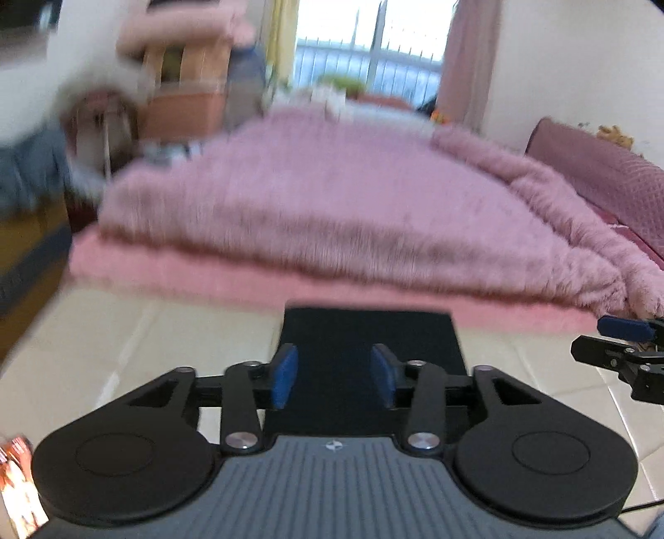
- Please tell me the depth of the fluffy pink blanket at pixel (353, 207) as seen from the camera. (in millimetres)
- Roughly 554 mm.
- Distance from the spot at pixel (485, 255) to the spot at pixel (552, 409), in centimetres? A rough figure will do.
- Around 52 cm, point to point.
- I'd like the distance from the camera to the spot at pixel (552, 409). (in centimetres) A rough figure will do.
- Roughly 6 cm.
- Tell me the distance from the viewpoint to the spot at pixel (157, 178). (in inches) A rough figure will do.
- The spot at pixel (157, 178) sits about 20 in away.
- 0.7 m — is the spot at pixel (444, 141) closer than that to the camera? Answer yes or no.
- no
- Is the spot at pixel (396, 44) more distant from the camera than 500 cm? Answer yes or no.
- no
